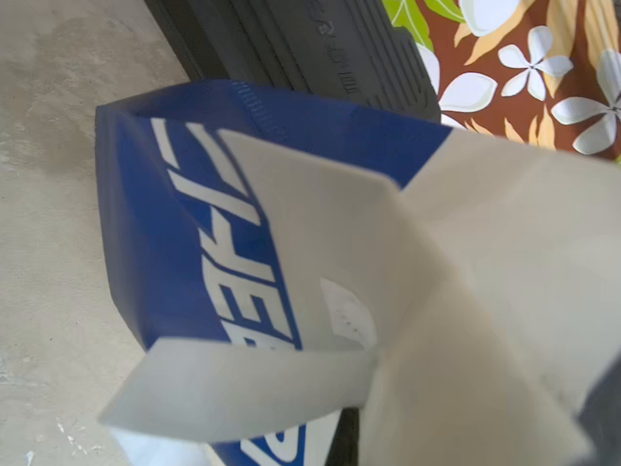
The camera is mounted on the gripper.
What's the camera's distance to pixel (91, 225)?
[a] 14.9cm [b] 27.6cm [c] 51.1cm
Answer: [b]
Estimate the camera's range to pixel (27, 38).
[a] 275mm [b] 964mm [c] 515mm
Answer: [a]
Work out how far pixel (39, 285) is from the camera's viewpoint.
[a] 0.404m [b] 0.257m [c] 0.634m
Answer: [b]
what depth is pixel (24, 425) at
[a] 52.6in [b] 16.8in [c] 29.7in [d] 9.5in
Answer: [d]
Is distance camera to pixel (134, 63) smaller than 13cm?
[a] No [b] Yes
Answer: [a]
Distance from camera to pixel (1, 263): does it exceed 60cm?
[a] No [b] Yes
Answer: [a]
